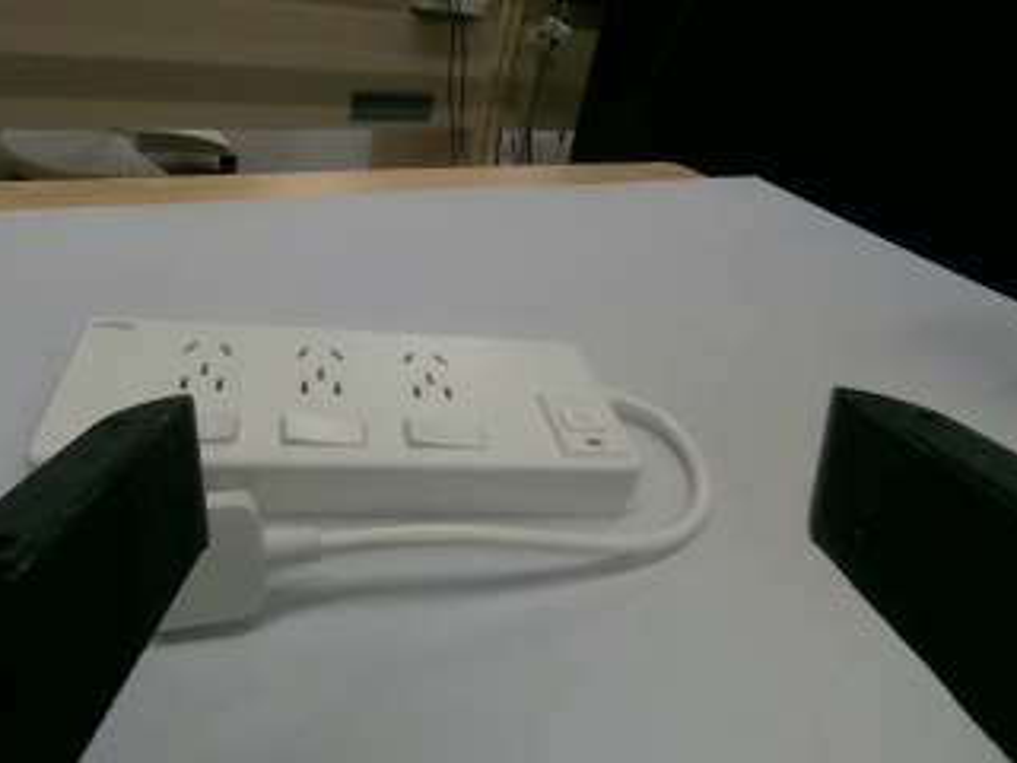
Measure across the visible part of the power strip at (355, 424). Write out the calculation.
Physical size ~ 21.1 cm
Edge pixels: (48, 408), (629, 439)
Size in the image = sqrt((629 - 48)**2 + (439 - 408)**2) = 582 px
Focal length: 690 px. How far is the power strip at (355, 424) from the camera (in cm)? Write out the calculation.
Depth = focal length * physical size / size in the image = 690 * 21.1 / 582 = 25.0 cm
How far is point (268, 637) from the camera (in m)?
0.20
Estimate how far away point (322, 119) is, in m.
1.56
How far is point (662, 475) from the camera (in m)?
0.30
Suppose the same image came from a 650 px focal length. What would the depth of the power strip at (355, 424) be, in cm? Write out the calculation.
Depth = focal length * physical size / size in the image = 650 * 21.1 / 582 = 23.6 cm
